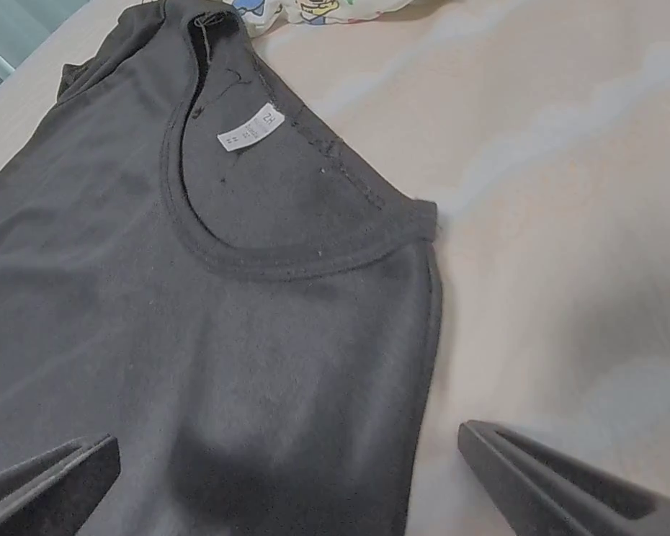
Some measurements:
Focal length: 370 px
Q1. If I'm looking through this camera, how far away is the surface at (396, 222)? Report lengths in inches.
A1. approx. 4.6 in

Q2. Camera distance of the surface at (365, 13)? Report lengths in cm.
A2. approx. 17.0 cm

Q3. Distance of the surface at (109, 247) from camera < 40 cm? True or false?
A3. true

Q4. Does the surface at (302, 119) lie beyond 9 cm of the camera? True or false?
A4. true

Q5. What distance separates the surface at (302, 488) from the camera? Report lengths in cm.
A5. approx. 8.9 cm

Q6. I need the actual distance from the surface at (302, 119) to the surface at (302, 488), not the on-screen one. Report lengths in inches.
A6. approx. 5.4 in

